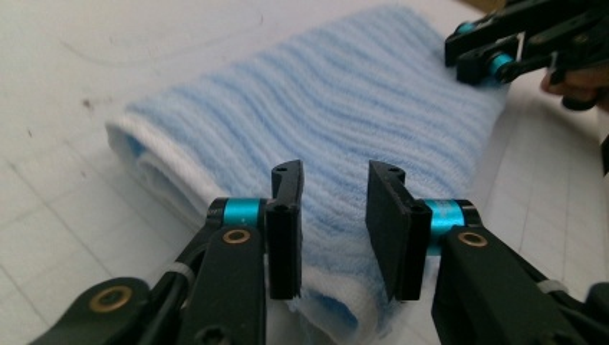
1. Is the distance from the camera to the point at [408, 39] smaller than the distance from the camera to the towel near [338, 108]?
No.
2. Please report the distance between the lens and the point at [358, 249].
10 centimetres.
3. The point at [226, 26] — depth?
23 centimetres.
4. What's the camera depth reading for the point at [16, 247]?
10 centimetres.
